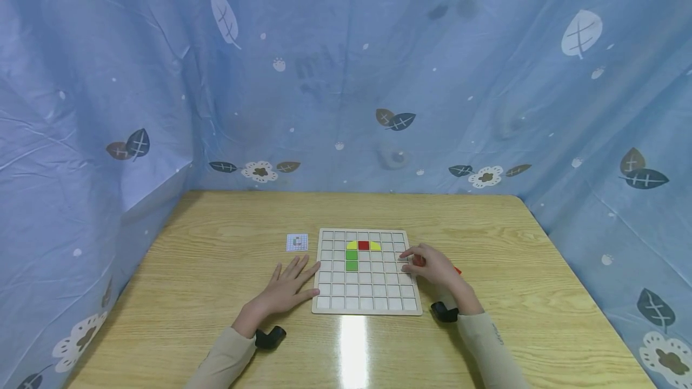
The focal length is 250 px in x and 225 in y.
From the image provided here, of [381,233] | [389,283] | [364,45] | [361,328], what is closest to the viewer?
[364,45]

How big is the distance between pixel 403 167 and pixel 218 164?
0.477 m

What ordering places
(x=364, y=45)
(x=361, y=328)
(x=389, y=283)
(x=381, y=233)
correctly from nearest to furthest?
(x=364, y=45) < (x=361, y=328) < (x=389, y=283) < (x=381, y=233)

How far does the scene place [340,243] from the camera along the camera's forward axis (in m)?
0.616

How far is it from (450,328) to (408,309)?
0.274 feet

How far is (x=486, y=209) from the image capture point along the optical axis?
0.722 meters

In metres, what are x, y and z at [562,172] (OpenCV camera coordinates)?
(0.546, -0.063, 0.632)

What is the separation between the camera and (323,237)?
0.628 meters

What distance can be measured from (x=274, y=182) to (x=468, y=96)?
0.525 meters

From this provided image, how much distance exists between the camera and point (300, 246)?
612 mm

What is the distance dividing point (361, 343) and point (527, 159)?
64.4cm

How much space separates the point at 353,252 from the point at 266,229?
0.765 ft

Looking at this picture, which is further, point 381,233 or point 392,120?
point 381,233

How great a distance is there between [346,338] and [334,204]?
364 millimetres

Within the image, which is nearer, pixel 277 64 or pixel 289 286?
pixel 277 64

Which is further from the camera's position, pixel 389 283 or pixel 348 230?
pixel 348 230

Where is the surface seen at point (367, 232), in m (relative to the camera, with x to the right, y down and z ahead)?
(0.057, 0.106, 0.643)

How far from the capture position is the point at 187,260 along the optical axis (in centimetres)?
57.4

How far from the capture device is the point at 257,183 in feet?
2.343

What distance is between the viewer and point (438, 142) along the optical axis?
602mm

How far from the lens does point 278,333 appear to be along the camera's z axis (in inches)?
17.95

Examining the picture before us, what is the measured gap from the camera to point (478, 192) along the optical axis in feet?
2.470

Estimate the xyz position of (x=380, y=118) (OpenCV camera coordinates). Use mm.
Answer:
(78, -186, 554)
